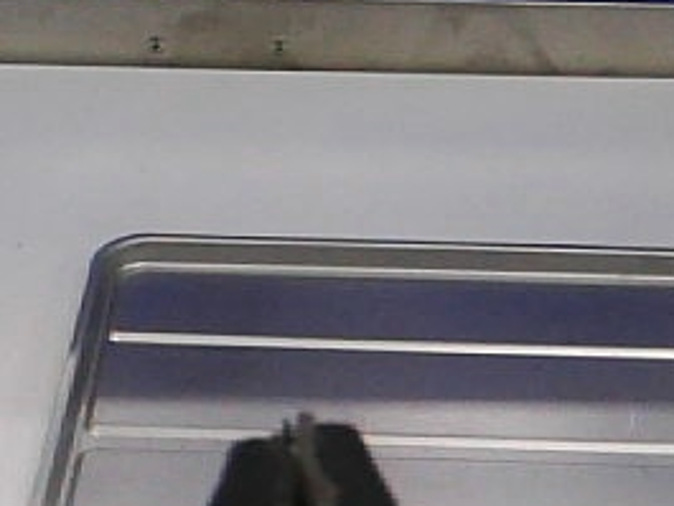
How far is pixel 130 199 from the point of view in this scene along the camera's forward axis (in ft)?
1.56

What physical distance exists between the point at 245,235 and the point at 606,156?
0.16 metres

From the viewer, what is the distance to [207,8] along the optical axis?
55.9cm

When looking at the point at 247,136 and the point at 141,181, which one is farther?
the point at 247,136

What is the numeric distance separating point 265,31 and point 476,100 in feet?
0.33

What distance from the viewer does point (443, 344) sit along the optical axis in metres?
0.41

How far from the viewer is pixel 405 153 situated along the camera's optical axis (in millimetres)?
515

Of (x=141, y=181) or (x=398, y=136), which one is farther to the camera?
(x=398, y=136)

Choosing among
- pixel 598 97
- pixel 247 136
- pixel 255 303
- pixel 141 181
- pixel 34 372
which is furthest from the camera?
pixel 598 97

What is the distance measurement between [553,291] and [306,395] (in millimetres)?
103

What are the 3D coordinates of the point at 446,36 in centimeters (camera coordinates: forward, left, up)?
(57.4, -5.0, 9.9)

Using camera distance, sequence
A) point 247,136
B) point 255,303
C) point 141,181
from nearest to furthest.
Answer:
point 255,303 → point 141,181 → point 247,136

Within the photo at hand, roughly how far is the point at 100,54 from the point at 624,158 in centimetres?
23.9

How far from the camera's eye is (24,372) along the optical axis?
0.39m

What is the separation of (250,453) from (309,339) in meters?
0.30

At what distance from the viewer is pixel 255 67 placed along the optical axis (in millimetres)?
578

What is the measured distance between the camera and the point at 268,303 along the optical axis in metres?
0.42

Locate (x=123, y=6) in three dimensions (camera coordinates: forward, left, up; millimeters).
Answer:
(556, 96, 111)

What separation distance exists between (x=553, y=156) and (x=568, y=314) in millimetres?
112

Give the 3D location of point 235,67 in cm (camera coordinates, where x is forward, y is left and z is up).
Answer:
(57.7, 4.7, 8.6)

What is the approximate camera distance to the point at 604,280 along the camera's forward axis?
1.451 ft

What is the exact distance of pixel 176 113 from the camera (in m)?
0.54

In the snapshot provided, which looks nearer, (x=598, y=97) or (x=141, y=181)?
(x=141, y=181)
